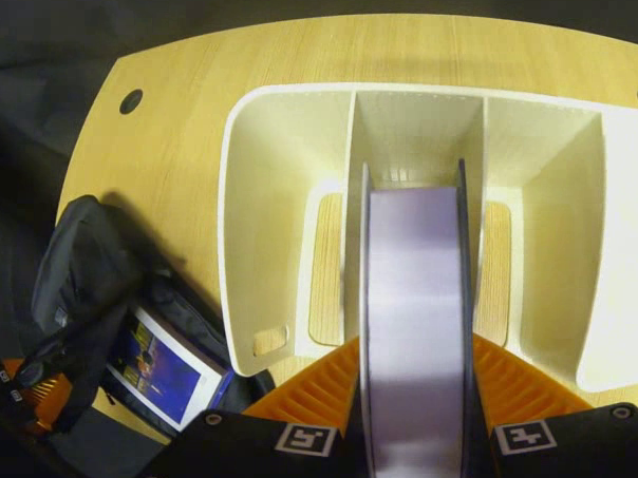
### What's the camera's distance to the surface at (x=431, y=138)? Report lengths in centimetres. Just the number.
22.8

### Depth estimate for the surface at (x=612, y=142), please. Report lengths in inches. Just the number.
5.7

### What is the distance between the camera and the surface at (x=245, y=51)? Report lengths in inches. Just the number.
17.5

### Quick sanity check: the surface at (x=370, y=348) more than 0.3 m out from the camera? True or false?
false

